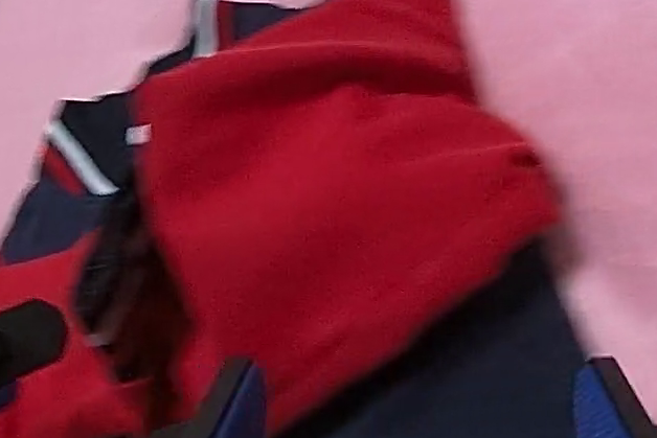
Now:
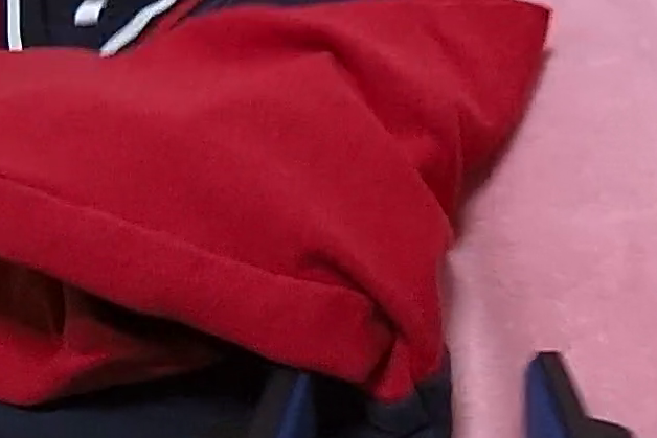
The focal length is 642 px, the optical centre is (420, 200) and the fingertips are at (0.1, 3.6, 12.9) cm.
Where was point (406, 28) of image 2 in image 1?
[354, 19]
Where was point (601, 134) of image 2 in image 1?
[528, 6]
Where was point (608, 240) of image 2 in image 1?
[568, 64]
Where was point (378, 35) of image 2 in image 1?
[343, 35]
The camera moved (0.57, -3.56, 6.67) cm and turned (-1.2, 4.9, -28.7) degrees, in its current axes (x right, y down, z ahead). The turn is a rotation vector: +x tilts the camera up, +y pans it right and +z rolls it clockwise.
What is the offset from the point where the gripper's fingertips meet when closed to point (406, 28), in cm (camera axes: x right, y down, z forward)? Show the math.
Same point in image 1: (354, 19)
Lens distortion: too large to triangulate
Depth by eye ≈ 15.3 cm
Right of the camera = (x − centre x) × depth / focal length = (406 − 420) × 15.3 / 642 = -0.3 cm
Down from the camera = (y − centre y) × depth / focal length = (28 − 200) × 15.3 / 642 = -4.1 cm
Offset = (right, down, depth) − fingertips = (-0.3, -4.1, 15.3) − (0.1, 3.6, 12.9) = (-0.4, -7.7, 2.4) cm
Is that point where the fingertips would close? no
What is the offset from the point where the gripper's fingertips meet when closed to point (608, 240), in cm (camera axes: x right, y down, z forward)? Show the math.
Same point in image 1: (568, 64)
Lens distortion: small
Without the rotation = (568, 64) rotated by (1.2, -4.9, 28.7) degrees = (563, 126)
Parallax in y = 126 − 240 = -114 px
Pixels from centre = 126 − 200 = -74 px
Depth = (focal length × move down − pixels from centre × move ahead) / parallax = (642 × (-3.56) − (-74) × 6.67) / (-114) = (-2285.52 − (-493.58)) / (-114) = -1791.94 / (-114) = 15.7 cm
Right of the camera ≈ 4.8 cm
Down from the camera ≈ 1.0 cm
Offset = (right, down, depth) − fingertips = (4.8, 1.0, 15.7) − (0.1, 3.6, 12.9) = (4.7, -2.6, 2.8) cm
Is that point where the fingertips would close? no
